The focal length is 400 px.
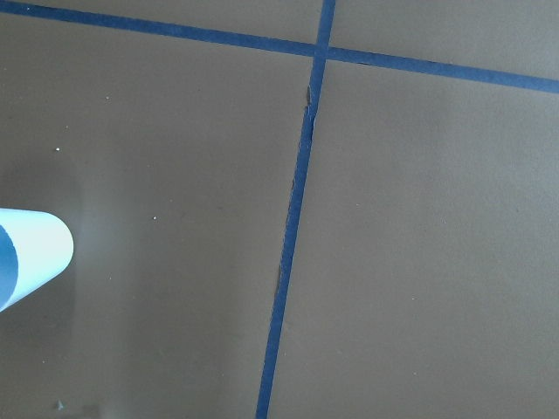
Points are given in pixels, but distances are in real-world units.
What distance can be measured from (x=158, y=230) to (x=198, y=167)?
64 millimetres

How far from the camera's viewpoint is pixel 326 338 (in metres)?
0.34

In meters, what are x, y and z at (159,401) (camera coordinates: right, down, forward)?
(-0.106, 0.168, 0.352)

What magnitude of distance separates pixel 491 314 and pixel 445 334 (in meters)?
0.04

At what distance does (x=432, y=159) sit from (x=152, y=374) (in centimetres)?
30.0

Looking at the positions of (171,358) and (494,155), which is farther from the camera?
(171,358)

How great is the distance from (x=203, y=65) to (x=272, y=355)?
251 mm

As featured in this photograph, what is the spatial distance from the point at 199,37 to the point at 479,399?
1.256 feet

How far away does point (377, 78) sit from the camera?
32.7 centimetres

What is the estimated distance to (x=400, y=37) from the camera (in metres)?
0.32

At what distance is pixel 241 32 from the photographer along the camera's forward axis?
0.33 m

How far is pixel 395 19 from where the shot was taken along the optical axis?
32.3cm

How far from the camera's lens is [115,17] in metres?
0.33

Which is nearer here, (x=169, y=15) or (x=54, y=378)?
(x=169, y=15)

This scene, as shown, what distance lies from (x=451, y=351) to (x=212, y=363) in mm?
203

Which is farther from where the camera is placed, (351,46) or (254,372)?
(254,372)

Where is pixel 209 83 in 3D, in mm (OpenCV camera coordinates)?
(-59, -103, 332)

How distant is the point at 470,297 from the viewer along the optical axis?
336 mm

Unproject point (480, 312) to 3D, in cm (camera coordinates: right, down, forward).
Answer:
(16.7, 8.7, 33.7)

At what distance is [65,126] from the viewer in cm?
33.9

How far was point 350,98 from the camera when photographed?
1.078ft
